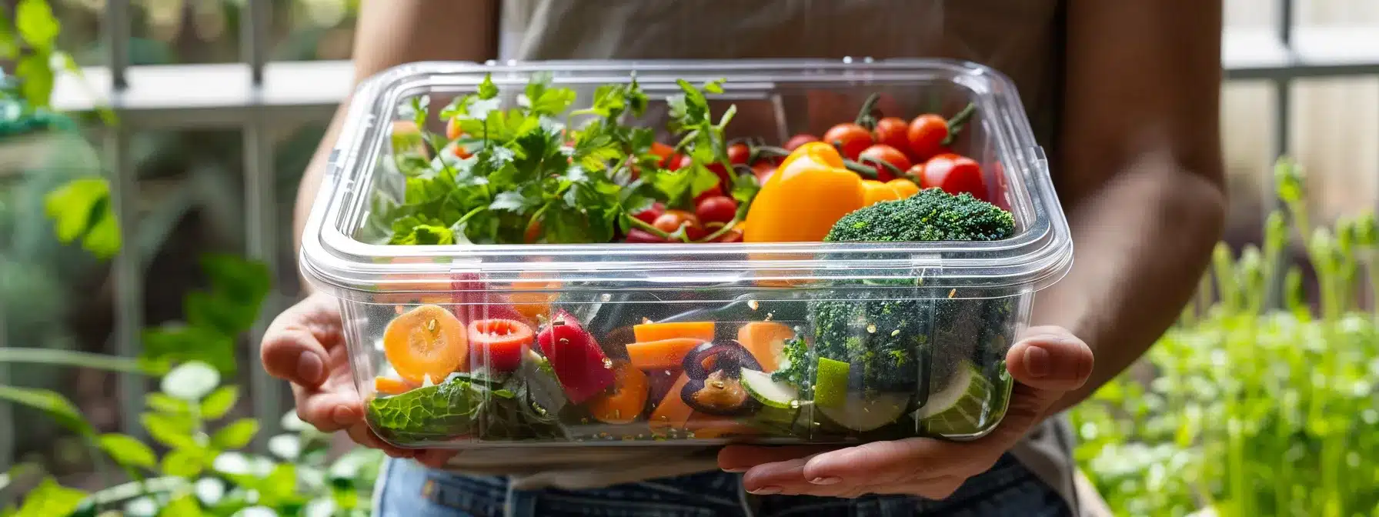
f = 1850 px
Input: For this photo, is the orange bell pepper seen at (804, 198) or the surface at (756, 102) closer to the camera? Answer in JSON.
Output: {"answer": "orange bell pepper seen at (804, 198)"}
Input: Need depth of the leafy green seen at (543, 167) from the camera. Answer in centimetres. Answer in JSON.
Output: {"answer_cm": 84.4}
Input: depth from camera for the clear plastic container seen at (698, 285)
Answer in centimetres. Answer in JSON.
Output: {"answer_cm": 76.3}
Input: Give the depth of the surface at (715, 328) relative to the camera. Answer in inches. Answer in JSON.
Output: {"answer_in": 30.2}
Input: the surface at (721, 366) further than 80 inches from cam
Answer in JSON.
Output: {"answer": false}
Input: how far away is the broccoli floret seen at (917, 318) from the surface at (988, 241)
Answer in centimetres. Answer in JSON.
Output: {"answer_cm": 4.5}
